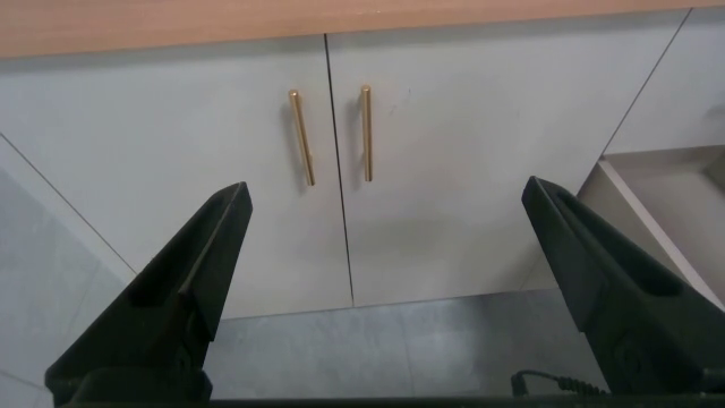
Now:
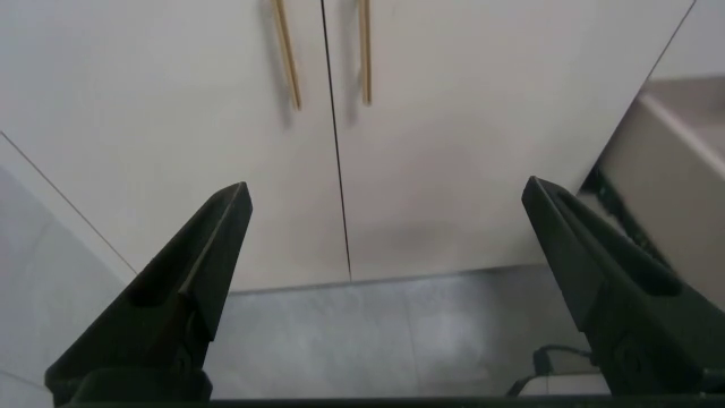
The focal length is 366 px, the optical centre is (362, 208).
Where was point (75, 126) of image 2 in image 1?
[126, 196]
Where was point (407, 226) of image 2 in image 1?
[403, 263]
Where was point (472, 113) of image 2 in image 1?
[457, 180]
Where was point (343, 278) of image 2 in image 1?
[346, 303]
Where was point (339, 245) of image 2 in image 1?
[343, 279]
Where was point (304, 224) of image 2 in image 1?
[313, 264]
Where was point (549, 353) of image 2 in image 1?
[525, 377]
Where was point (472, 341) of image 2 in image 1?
[462, 359]
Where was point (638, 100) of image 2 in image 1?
[598, 164]
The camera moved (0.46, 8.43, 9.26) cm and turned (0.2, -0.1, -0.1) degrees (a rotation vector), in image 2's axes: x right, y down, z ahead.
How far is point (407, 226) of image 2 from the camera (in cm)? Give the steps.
In image 1: (403, 263)
Lens distortion: small
Without the rotation = (403, 263) rotated by (-0.2, 0.1, 0.1) degrees = (404, 264)
Parallax in y = 264 - 226 = 38 px
Pixels from centre = 264 - 208 = 56 px
Depth = (focal length × move down - pixels from centre × move ahead) / parallax = (366 × 8.43 - 56 × 9.26) / 38 = (3085.38 - 518.56) / 38 = 2566.82 / 38 = 67.5 cm
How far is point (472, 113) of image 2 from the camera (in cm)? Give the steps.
In image 1: (457, 180)
Lens distortion: small
Without the rotation = (457, 180) rotated by (-0.2, 0.1, 0.1) degrees = (458, 181)
Parallax in y = 181 - 113 = 68 px
Pixels from centre = 181 - 208 = -27 px
Depth = (focal length × move down - pixels from centre × move ahead) / parallax = (366 × 8.43 - (-27) × 9.26) / 68 = (3085.38 - (-250.02)) / 68 = 3335.4 / 68 = 49.1 cm
